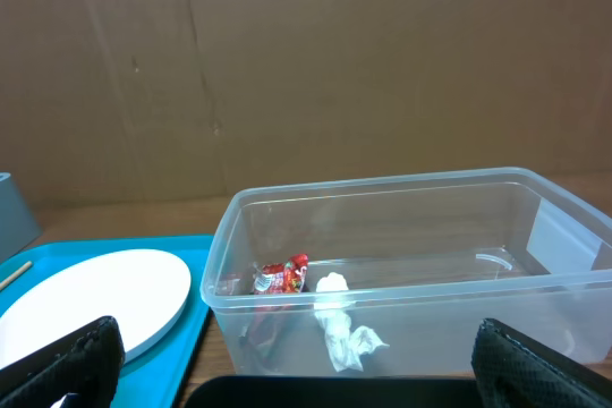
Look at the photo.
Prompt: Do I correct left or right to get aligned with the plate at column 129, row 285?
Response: Looks like left.

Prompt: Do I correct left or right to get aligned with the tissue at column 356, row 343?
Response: Looks like right.

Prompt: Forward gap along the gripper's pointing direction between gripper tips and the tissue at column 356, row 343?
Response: I'd say 5.4 inches.

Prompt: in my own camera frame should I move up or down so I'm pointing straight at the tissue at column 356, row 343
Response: Shift down, then it points at the tissue at column 356, row 343.

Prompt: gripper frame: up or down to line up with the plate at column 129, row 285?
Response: To aim directly at the plate at column 129, row 285, the end effector must shift, in its own frame, down.

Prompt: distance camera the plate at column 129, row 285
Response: Estimated at 16.7 inches.

